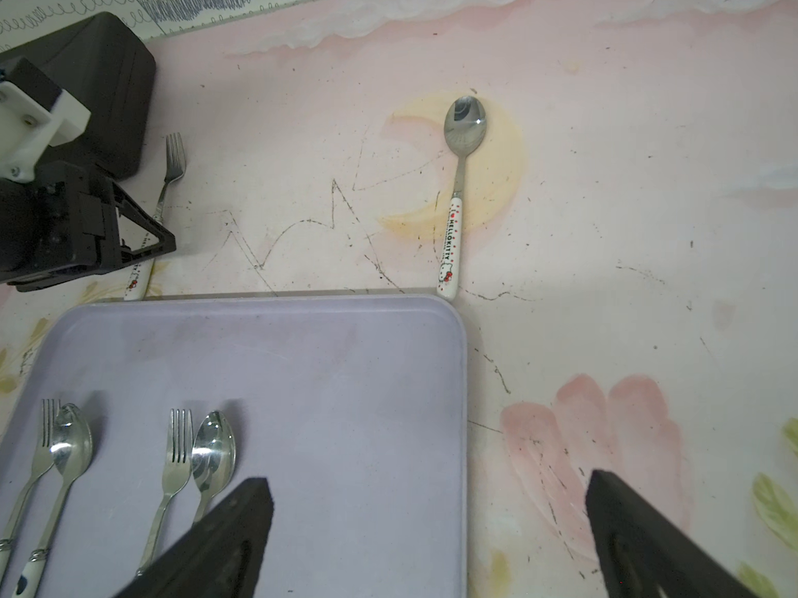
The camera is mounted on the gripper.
Give me the range from the camera to the matching spoon at (456, 197).
Answer:
Approximately 28.2 cm
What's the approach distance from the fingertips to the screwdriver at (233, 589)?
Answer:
Screwdriver not visible
Which direction and how far sideways to align the fingertips with the lilac tray at (352, 394)?
Answer:
5.4 cm left
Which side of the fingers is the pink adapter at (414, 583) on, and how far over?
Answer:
No pink adapter in view
